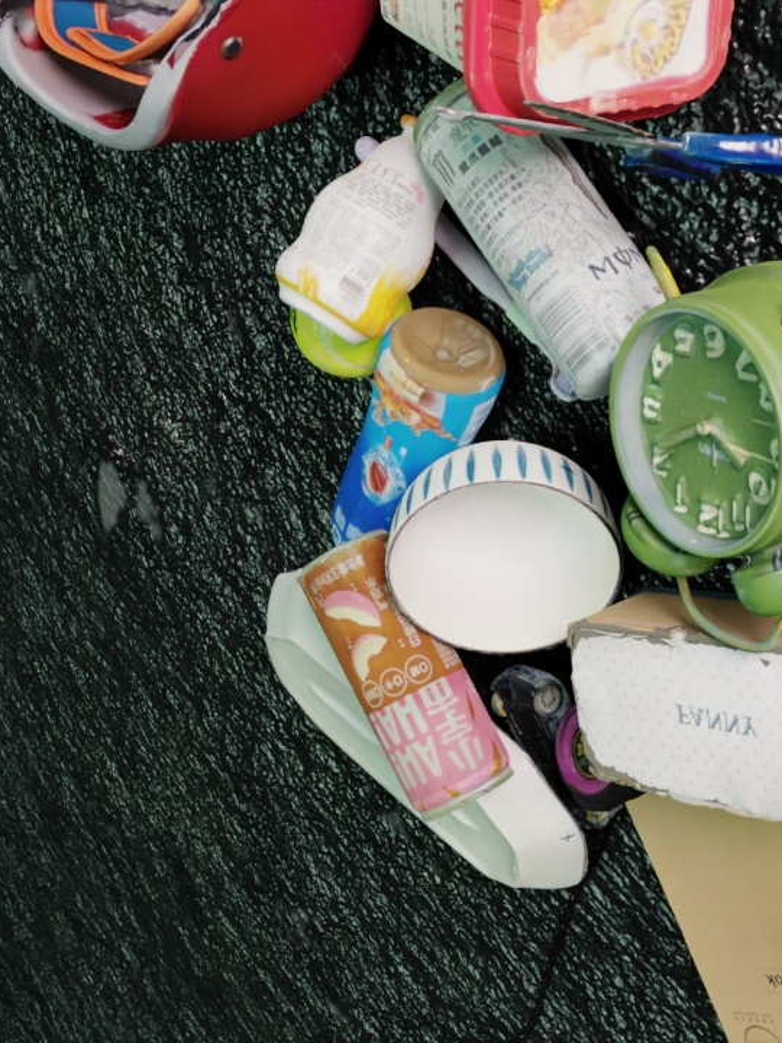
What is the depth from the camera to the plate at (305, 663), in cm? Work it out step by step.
Edges: (268, 598), (581, 879)
Real size across the line of sight ≈ 25.5 cm
Size in pixels = √((581 - 268)² + (879 - 598)²) = 421 px
Focal length ≈ 1330 px
Depth = focal length × real size / size in pixels = 1330 × 25.5 / 421 = 80.6 cm
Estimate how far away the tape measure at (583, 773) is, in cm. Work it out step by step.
Edges: (558, 720), (623, 806)
Real size across the line of sight ≈ 5.7 cm
Size in pixels = √((623 - 558)² + (806 - 720)²) = 108 px
Depth = focal length × real size / size in pixels = 1330 × 5.7 / 108 = 70.2 cm
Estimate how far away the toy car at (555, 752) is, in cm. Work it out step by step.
Edges: (505, 668), (616, 813)
Real size across the line of sight ≈ 10.2 cm
Size in pixels = √((616 - 505)² + (813 - 668)²) = 183 px
Depth = focal length × real size / size in pixels = 1330 × 10.2 / 183 = 74.1 cm
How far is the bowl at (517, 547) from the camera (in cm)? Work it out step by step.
Edges: (384, 558), (622, 558)
Real size across the line of sight ≈ 12.0 cm
Size in pixels = 622 - 384 = 238 px
Depth = focal length × real size / size in pixels = 1330 × 12.0 / 238 = 67.1 cm
